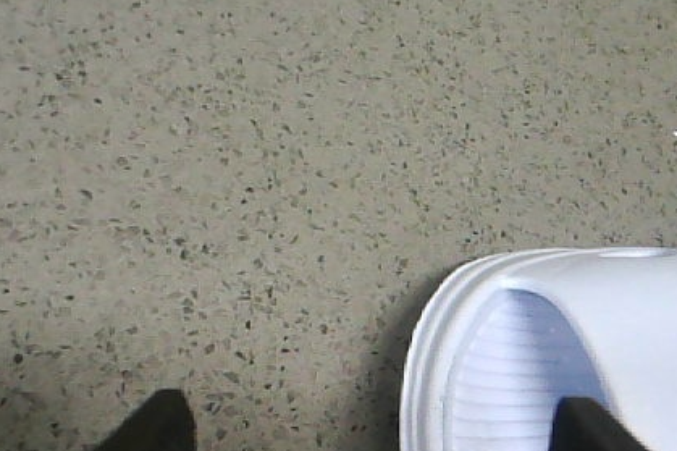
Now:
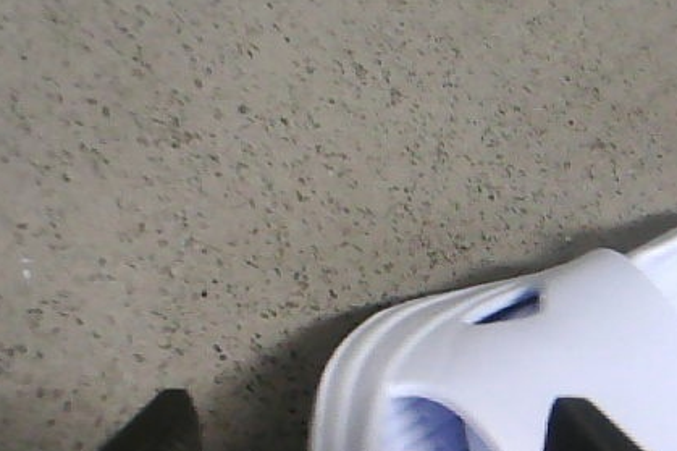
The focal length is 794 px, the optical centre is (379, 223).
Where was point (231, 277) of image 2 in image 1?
[421, 1]
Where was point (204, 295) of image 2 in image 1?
[398, 4]
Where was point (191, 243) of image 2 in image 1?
out of view
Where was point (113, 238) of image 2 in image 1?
out of view
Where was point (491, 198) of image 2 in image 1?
[659, 27]
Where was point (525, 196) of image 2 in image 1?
out of view
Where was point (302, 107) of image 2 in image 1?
out of view
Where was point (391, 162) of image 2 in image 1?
out of view
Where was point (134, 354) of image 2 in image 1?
[341, 20]
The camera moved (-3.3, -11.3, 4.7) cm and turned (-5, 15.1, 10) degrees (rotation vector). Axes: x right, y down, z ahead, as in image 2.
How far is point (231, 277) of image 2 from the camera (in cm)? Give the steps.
Match in image 1: (421, 1)
Lens distortion: small
Corrected for the turn = (421, 1) rotated by (5, -15.1, -10) degrees = (160, -69)
Shift in y = -69 − 277 = -346 px
Pixels from centre = -69 − 223 = -292 px
Depth = (focal length × move down − pixels from centre × move ahead) / shift = (794 × (-11.3) − (-292) × 4.7) / (-346) = (-8972.2 − (-1372.4)) / (-346) = -7599.8 / (-346) = 22.0 cm
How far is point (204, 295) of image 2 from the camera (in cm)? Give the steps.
Match in image 1: (398, 4)
Lens distortion: small
Corrected for the turn = (398, 4) rotated by (5, -15.1, -10) degrees = (135, -63)
Shift in y = -63 − 295 = -358 px
Pixels from centre = -63 − 223 = -286 px
Depth = (focal length × move down − pixels from centre × move ahead) / shift = (794 × (-11.3) − (-286) × 4.7) / (-358) = (-8972.2 − (-1344.2)) / (-358) = -7628 / (-358) = 21.3 cm
